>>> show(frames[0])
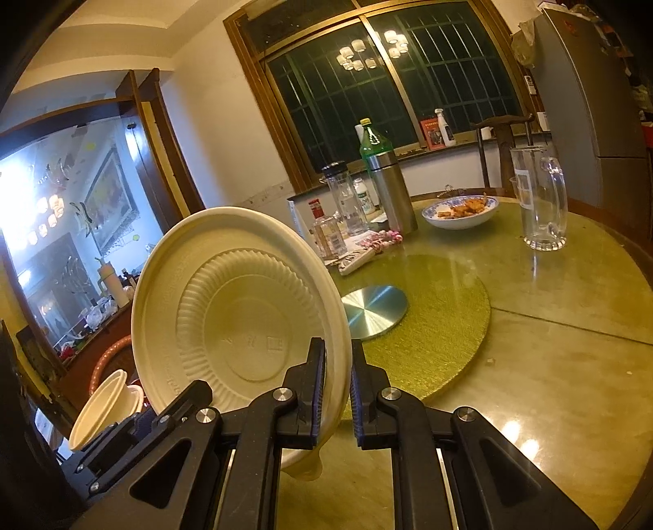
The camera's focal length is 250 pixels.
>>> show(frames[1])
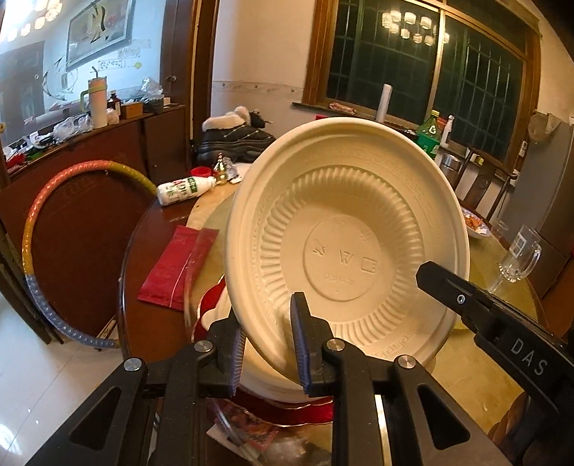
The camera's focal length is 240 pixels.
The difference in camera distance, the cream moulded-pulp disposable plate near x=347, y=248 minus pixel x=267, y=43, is -1.239 m.
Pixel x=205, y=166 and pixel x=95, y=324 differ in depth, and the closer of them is pixel x=205, y=166.
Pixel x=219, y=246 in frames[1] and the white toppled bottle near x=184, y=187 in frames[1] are 0.196 m apart.
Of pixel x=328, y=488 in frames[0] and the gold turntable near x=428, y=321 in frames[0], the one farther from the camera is the gold turntable near x=428, y=321 in frames[0].
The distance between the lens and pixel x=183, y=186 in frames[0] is 1.586 m.
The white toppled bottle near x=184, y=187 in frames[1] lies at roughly 0.501 m from the camera.
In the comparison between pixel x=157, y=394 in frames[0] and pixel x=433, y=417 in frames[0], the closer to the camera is pixel x=433, y=417 in frames[0].
